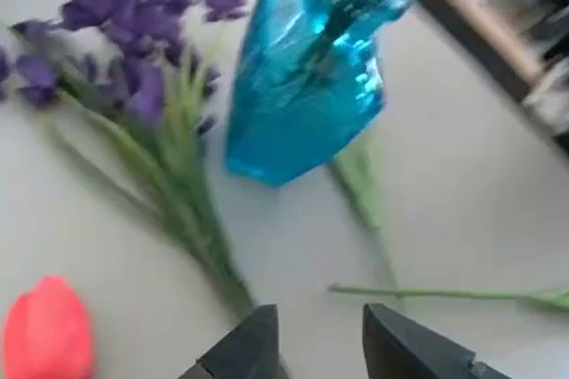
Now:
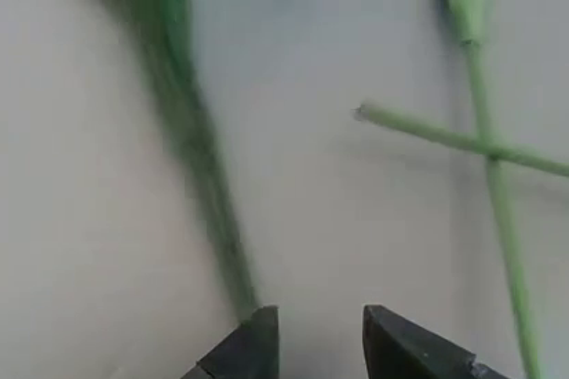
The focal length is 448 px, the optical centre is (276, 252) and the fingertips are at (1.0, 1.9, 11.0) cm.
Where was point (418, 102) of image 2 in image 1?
[353, 274]
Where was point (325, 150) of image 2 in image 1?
[310, 307]
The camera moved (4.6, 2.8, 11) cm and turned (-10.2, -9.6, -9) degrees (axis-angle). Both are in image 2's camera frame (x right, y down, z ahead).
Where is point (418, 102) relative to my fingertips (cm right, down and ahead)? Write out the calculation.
Same point in image 1: (353, 274)
Lens distortion: small
With the camera's turn undone = (353, 274) rotated by (10.2, 9.6, 9) degrees = (436, 212)
Parallax in y = 212 − 102 = 110 px
Pixels from centre = 212 − 252 = -40 px
Depth = (focal length × move down − pixels from centre × move ahead) / parallax = (448 × 2.8 − (-40) × 11) / 110 = (1254.4 − (-440)) / 110 = 1694.4 / 110 = 15.4 cm
Right of the camera = (x − centre x) × depth / focal length = (418 − 276) × 15.4 / 448 = 4.9 cm
Down from the camera = (y − centre y) × depth / focal length = (102 − 252) × 15.4 / 448 = -5.2 cm
From the fingertips = (right, down, depth) − fingertips = (4.9, -5.2, 15.4) − (1.0, 1.9, 11.0) = (3.9, -7.1, 4.4) cm
Would the fingertips close on that exact spot? no
